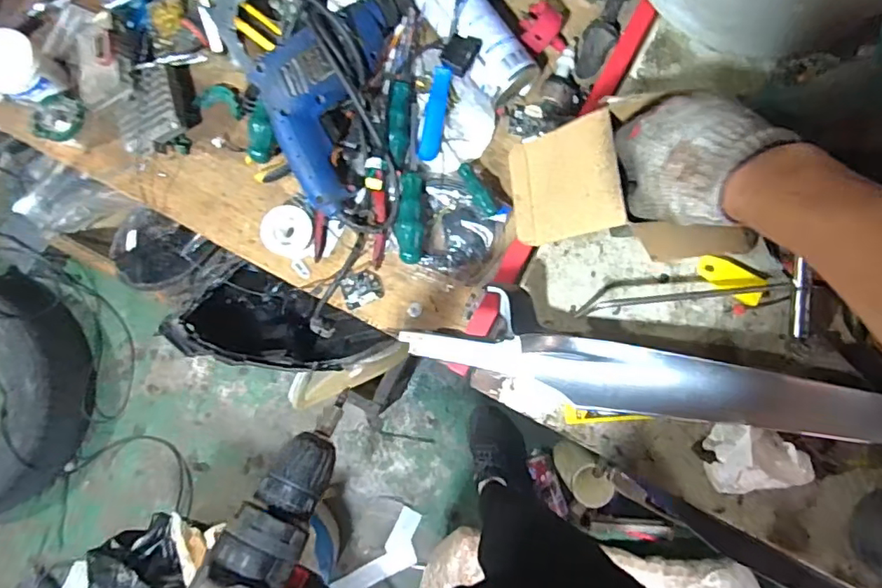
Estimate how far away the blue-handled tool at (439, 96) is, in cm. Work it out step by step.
Edges: (467, 36), (418, 160)
Actual span across the view: about 14.6 cm
Span in the image = sqrt((467 - 418)^2 + (160 - 36)^2) = 133 px
Focal length: about 550 px
Depth = focal length * actual span / span in the image = 550 * 14.6 / 133 = 60.4 cm
